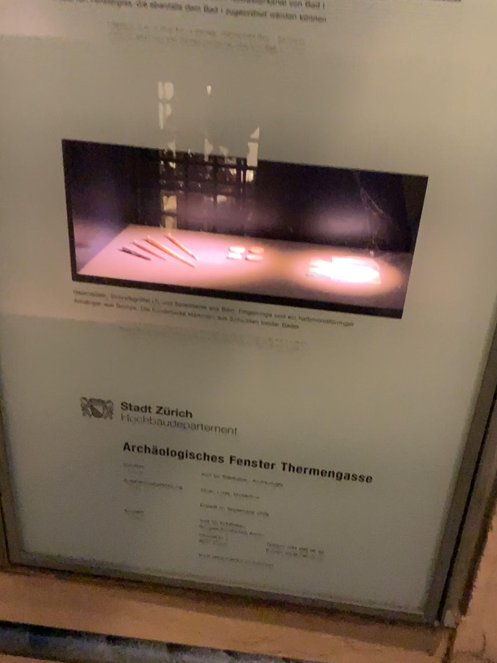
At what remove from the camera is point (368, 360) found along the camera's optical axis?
754 mm

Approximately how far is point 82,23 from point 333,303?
370 mm

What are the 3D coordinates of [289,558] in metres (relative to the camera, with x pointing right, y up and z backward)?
(0.05, -0.30, -0.90)

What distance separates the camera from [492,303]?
698 mm

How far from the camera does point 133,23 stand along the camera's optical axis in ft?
2.08

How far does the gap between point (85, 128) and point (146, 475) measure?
430 mm

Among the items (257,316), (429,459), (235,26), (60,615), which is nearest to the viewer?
(235,26)

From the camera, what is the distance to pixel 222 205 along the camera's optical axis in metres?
0.93

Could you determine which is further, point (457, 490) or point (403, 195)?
point (403, 195)

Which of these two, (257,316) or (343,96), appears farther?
(257,316)

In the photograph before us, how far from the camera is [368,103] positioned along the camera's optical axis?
632mm

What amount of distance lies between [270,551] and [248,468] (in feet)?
0.45

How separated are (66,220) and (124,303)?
0.35ft

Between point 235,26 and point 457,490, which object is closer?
point 235,26

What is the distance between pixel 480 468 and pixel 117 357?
1.48 feet

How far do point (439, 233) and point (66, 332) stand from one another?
43 centimetres

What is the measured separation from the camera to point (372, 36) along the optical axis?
24.0 inches

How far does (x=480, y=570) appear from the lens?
87 cm

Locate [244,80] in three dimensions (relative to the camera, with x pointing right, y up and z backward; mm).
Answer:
(-3, 235, -640)

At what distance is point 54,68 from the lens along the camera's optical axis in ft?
2.17

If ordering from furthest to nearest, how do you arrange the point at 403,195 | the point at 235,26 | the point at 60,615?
1. the point at 60,615
2. the point at 403,195
3. the point at 235,26

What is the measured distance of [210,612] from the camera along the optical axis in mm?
974

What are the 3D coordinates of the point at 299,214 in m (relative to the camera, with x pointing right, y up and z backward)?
(0.07, 0.16, -0.92)
